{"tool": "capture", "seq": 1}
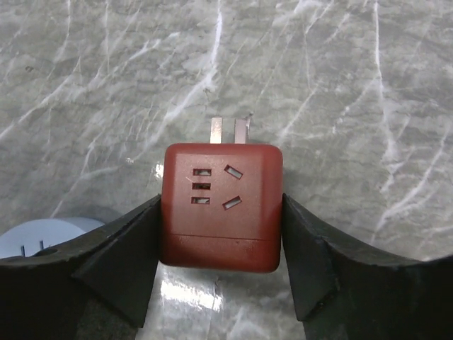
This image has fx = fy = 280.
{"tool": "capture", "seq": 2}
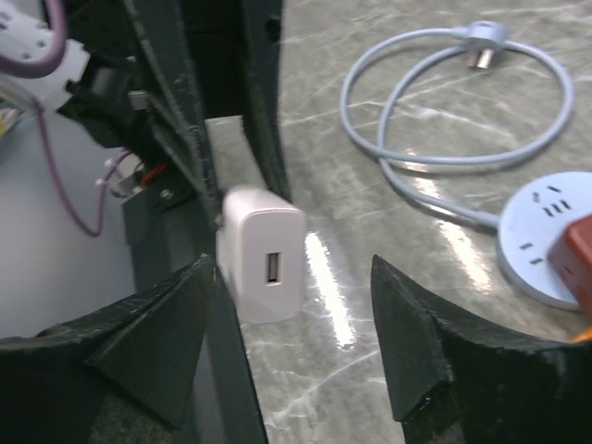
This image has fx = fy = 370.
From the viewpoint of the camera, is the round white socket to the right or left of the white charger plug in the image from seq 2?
right

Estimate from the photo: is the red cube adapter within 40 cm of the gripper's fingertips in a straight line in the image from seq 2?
yes

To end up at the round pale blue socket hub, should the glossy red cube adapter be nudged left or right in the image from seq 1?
left

